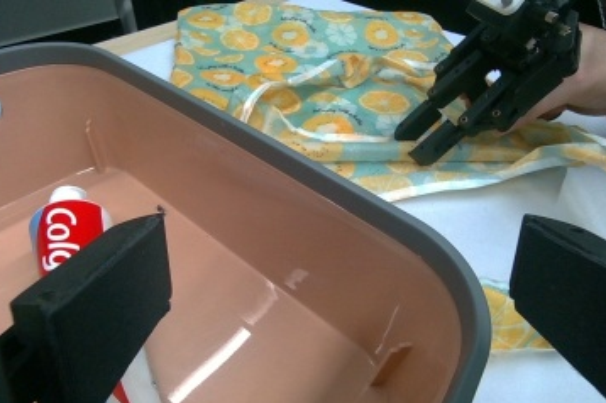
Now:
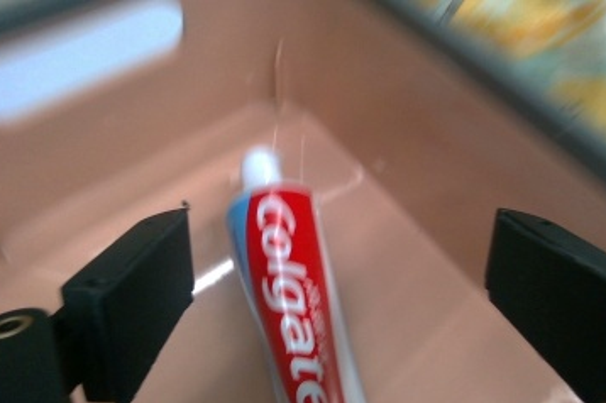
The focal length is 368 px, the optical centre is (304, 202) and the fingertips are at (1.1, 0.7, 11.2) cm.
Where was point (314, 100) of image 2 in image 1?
[126, 161]
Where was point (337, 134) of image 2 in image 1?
[146, 182]
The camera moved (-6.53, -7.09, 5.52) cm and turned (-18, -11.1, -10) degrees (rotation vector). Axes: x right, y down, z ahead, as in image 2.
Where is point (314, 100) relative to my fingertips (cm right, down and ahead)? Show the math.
Same point in image 1: (126, 161)
Lens distortion: small
Without the rotation = (126, 161) rotated by (18, 11.1, 10) degrees = (215, 17)
Shift in x = 215 − 314 = -99 px
Pixels from centre = 215 − 304 = -89 px
Depth = (focal length × move right − pixels from centre × move ahead) / shift = (368 × (-6.53) − (-89) × 5.52) / (-99) = (-2403.04 − (-491.28)) / (-99) = -1911.76 / (-99) = 19.3 cm
Right of the camera = (x − centre x) × depth / focal length = (314 − 304) × 19.3 / 368 = 0.5 cm
Down from the camera = (y − centre y) × depth / focal length = (100 − 202) × 19.3 / 368 = -5.3 cm
From the fingertips = (right, down, depth) − fingertips = (0.5, -5.3, 19.3) − (1.1, 0.7, 11.2) = (-0.6, -6.0, 8.1) cm
Between the fingers? no
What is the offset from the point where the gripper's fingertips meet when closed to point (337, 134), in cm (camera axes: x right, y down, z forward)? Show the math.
Same point in image 1: (146, 182)
Lens distortion: small
Without the rotation = (146, 182) rotated by (18, 11.1, 10) degrees = (232, 43)
Shift in x = 232 − 337 = -105 px
Pixels from centre = 232 − 304 = -72 px
Depth = (focal length × move right − pixels from centre × move ahead) / shift = (368 × (-6.53) − (-72) × 5.52) / (-105) = (-2403.04 − (-397.44)) / (-105) = -2005.6 / (-105) = 19.1 cm
Right of the camera = (x − centre x) × depth / focal length = (337 − 304) × 19.1 / 368 = 1.7 cm
Down from the camera = (y − centre y) × depth / focal length = (134 − 202) × 19.1 / 368 = -3.5 cm
From the fingertips = (right, down, depth) − fingertips = (1.7, -3.5, 19.1) − (1.1, 0.7, 11.2) = (0.6, -4.2, 7.9) cm
Between the fingers? no
